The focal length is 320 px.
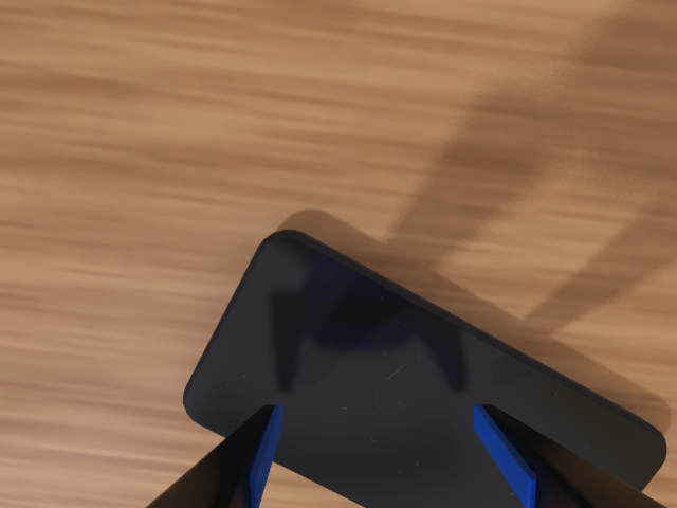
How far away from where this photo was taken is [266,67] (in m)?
0.095

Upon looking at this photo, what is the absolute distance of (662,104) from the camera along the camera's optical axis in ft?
0.312

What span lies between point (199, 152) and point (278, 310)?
5.5 centimetres

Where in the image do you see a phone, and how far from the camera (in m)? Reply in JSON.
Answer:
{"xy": [390, 386], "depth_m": 0.100}

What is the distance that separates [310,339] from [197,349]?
4.1 cm

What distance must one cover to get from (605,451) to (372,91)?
13.6cm

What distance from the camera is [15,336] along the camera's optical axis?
108 millimetres

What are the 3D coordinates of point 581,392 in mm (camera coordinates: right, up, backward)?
(77, -44, -100)

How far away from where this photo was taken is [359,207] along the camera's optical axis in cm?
10.0

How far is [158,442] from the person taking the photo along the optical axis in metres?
0.113

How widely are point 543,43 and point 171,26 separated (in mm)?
110

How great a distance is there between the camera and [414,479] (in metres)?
0.104

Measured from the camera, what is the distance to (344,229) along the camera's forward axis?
0.332 ft

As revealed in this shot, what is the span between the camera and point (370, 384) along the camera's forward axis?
0.327ft

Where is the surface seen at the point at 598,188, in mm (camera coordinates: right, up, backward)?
(81, 20, -99)
